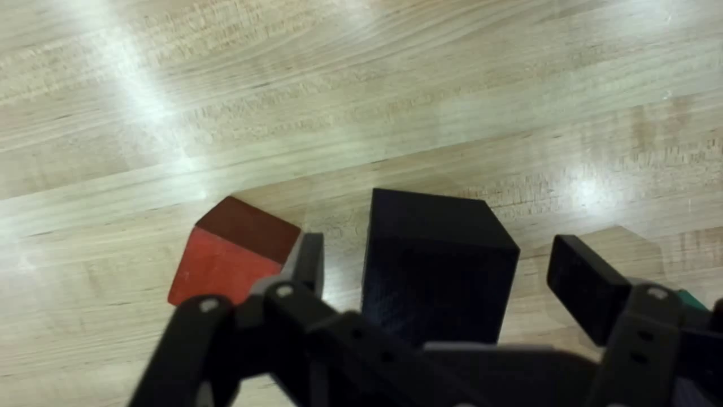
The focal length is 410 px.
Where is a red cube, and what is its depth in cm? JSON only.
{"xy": [222, 262], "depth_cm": 21.4}
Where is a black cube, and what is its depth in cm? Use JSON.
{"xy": [438, 274], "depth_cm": 18.5}
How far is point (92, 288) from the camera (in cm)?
28.5
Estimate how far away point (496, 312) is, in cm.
18.9
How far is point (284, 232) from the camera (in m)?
0.246
